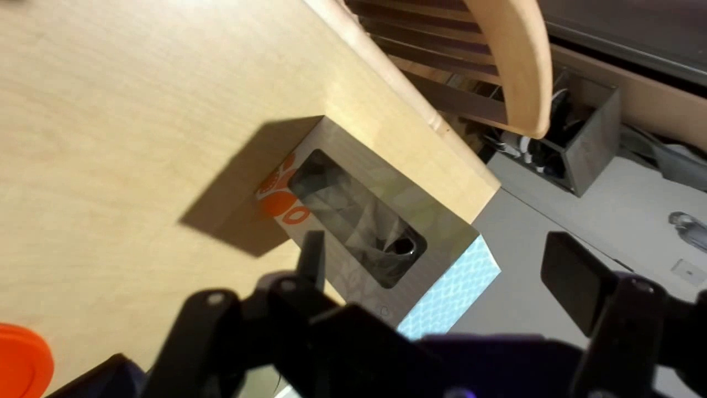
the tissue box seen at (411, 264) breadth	12 cm
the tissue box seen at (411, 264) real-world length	25 cm
